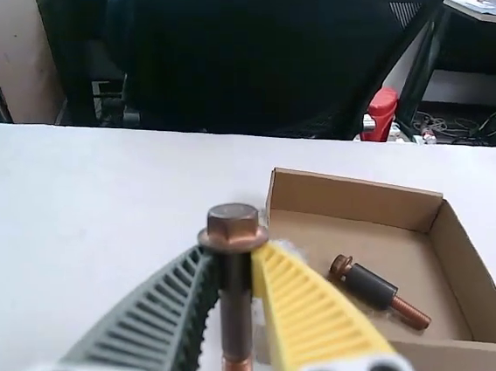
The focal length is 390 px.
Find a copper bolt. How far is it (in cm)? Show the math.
Position in the image: (363, 283)
Edges: (372, 305), (388, 283)
Size in the image = √((388 − 372)² + (305 − 283)²) = 27 px
True size ≈ 1.9 cm
Distance from the camera = focal length × true size / size in the image = 390 × 1.9 / 27 = 27.4 cm
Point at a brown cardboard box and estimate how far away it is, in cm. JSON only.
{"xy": [403, 233], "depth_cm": 35.4}
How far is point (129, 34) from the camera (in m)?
0.562
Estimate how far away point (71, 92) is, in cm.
132.6
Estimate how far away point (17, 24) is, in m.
0.940
